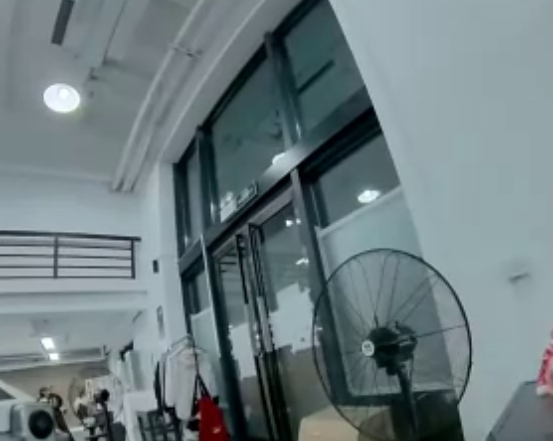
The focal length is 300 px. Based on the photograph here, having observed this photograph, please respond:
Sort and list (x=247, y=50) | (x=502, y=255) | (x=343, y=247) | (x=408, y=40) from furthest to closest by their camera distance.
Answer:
(x=247, y=50) > (x=343, y=247) > (x=408, y=40) > (x=502, y=255)

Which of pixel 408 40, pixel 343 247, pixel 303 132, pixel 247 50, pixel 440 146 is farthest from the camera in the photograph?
pixel 247 50

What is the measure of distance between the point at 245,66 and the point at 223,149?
43.41 inches

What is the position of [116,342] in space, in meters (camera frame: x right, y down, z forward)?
(-2.998, 2.041, 4.944)

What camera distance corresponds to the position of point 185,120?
4.465 meters

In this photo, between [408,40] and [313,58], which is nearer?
[408,40]

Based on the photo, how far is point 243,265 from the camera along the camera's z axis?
2.927 meters

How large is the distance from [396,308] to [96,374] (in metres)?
5.589

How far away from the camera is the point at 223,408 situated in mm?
2837

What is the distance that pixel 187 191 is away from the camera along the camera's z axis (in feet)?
15.443

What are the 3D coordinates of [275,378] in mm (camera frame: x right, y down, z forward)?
(-40, 1354, 2361)

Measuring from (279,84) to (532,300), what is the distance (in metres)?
2.926

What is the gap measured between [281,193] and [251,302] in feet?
3.367

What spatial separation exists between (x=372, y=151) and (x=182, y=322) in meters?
3.226

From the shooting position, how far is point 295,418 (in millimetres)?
2127

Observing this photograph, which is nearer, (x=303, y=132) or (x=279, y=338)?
(x=279, y=338)

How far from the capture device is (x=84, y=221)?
4.713m

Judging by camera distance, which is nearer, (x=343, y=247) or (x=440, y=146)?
(x=440, y=146)

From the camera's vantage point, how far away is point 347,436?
3.999ft

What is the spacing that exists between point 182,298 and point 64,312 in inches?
75.68

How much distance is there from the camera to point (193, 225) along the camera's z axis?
4.285 metres

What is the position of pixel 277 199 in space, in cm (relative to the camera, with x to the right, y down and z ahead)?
(0.7, -18.5, 273.1)

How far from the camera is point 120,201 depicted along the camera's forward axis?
528.0cm
